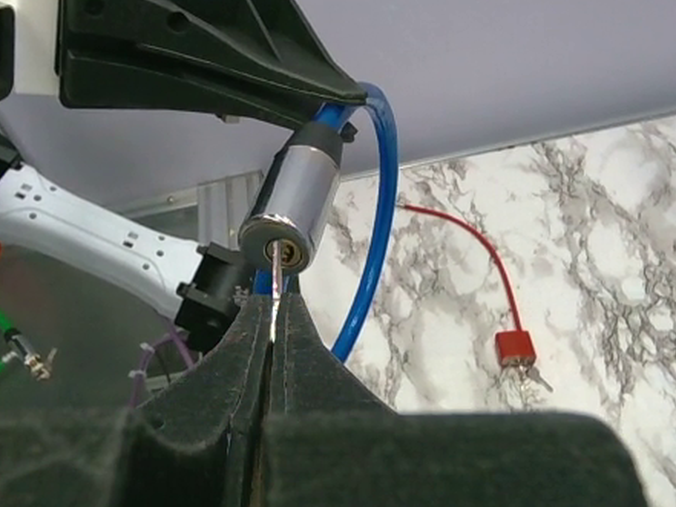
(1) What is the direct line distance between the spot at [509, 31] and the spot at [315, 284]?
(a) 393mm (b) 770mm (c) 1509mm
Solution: a
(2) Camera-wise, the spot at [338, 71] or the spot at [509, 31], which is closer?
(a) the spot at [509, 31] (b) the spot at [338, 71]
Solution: b
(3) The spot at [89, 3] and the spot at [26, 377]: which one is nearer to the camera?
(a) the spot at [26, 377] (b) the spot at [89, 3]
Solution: b
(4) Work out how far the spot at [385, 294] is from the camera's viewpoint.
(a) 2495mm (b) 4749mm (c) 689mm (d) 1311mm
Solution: c
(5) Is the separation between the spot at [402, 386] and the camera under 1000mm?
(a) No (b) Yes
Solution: b
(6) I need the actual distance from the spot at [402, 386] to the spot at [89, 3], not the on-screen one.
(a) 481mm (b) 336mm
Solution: a
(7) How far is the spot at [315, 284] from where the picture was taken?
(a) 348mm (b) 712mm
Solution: b
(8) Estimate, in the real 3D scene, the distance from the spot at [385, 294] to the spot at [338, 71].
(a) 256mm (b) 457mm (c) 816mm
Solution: b
